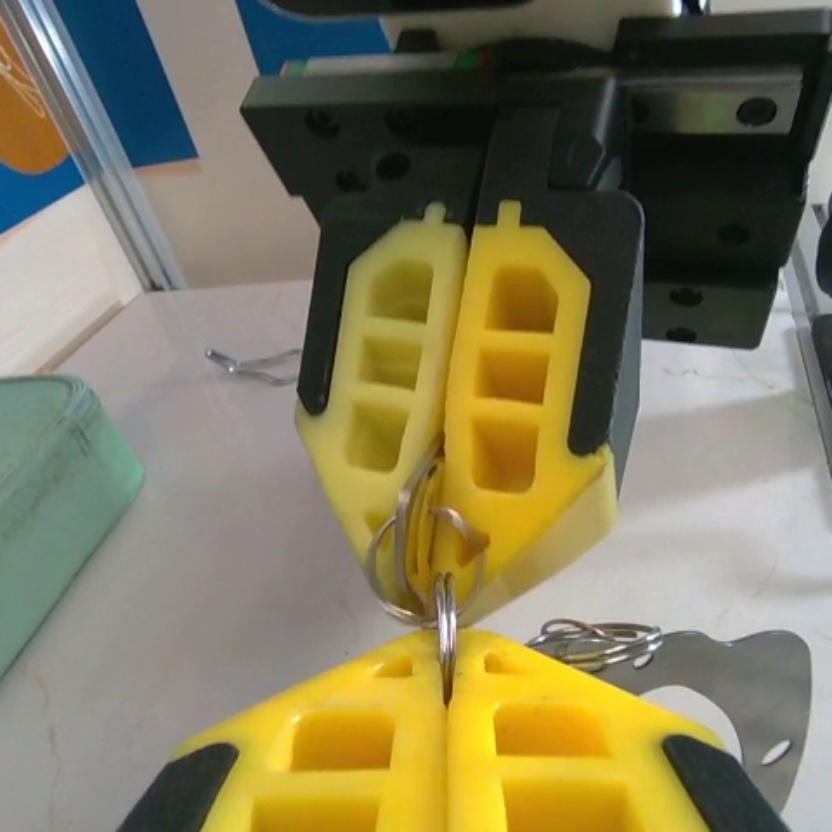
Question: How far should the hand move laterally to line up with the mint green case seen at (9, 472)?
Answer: left by 26.5 cm

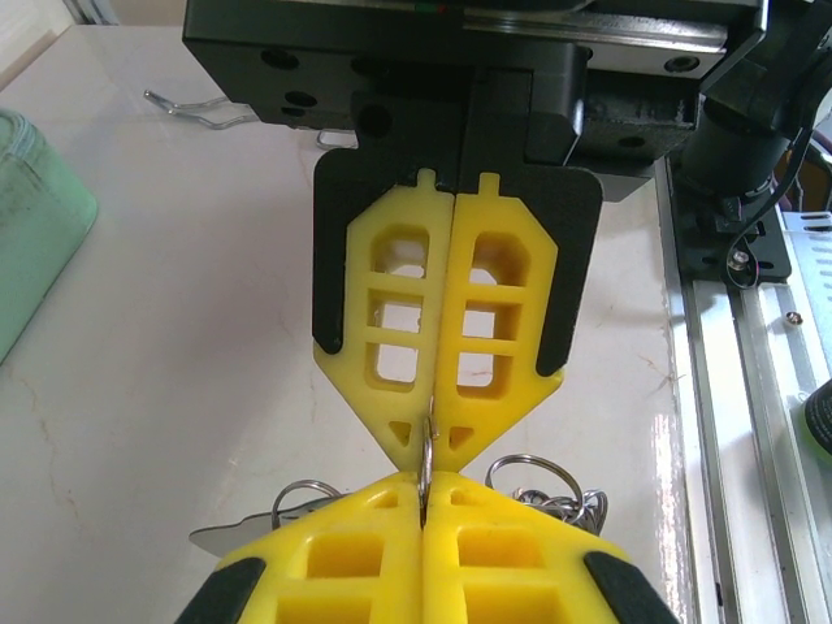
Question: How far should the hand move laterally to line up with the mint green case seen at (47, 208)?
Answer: left by 28.7 cm

